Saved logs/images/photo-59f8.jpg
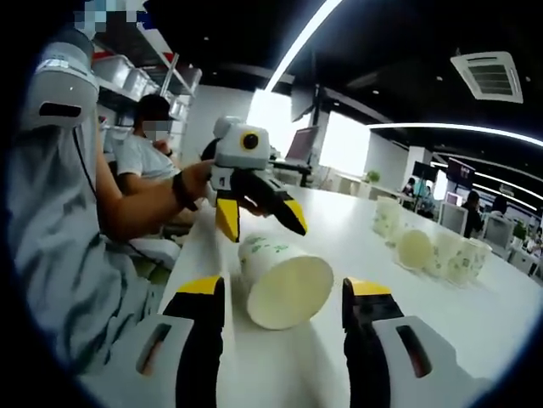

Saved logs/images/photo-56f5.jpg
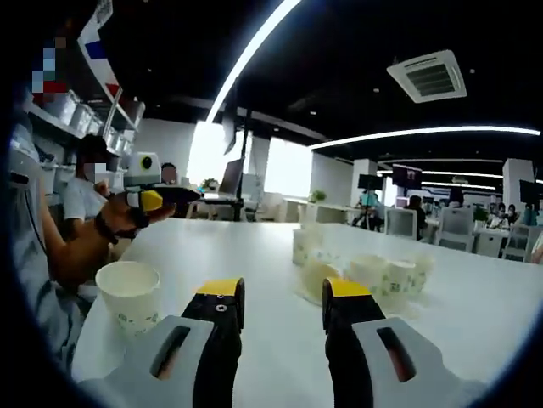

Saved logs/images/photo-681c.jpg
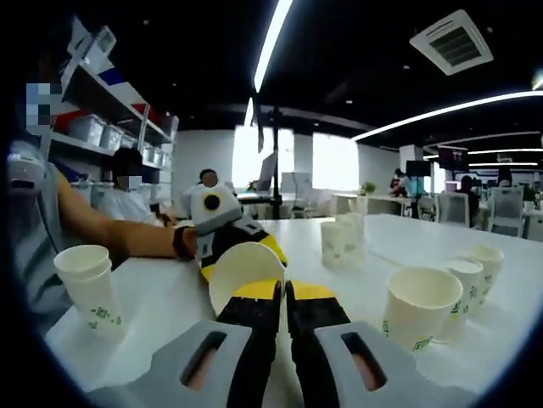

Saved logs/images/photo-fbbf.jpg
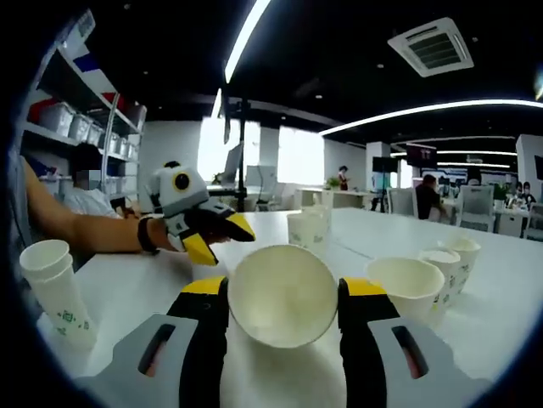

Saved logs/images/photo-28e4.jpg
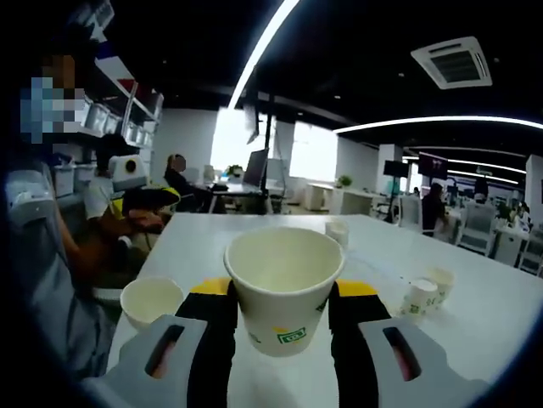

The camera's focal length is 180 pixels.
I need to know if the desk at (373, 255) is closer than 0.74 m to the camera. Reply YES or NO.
YES.
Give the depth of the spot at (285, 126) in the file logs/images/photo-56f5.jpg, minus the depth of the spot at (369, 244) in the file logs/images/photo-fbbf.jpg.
4.24 m.
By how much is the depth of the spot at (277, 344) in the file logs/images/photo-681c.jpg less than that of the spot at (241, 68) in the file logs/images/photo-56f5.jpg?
1.88 m.
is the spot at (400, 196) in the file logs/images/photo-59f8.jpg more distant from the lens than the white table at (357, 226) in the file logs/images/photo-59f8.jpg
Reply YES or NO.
YES.
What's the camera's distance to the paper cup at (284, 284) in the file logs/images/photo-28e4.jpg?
0.13 m.
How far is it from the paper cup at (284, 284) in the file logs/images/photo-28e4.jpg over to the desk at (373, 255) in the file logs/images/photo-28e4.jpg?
0.49 m.
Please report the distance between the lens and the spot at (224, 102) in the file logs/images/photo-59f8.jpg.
4.23 m.
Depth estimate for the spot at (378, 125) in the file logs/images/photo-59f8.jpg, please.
4.53 m.
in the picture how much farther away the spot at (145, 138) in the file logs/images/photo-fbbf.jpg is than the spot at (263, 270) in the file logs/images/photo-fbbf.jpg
3.37 m.
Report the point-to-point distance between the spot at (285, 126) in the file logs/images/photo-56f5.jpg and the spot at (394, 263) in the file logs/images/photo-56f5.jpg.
4.86 m.
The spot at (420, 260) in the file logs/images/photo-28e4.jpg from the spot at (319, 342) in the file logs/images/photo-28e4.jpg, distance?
0.50 m.
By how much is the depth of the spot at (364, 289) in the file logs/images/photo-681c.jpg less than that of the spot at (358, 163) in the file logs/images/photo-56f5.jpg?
5.67 m.
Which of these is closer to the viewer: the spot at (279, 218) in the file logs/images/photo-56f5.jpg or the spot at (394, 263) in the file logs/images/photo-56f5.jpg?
The spot at (394, 263) in the file logs/images/photo-56f5.jpg.
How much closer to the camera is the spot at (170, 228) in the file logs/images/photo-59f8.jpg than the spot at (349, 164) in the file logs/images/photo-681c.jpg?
4.29 m.
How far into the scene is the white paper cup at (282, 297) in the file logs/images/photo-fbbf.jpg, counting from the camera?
0.10 m.
